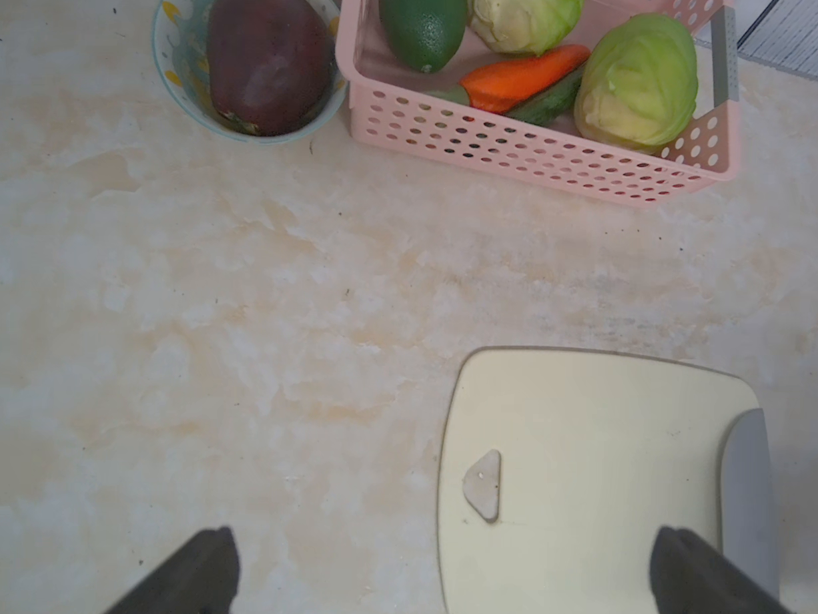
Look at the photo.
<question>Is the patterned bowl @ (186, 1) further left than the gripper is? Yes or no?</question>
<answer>yes</answer>
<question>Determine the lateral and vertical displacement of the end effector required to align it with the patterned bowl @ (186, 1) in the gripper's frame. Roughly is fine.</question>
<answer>The gripper should go 15 centimetres to the left and 11 centimetres up.</answer>
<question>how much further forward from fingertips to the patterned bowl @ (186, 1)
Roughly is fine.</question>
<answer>It's 26 centimetres.</answer>
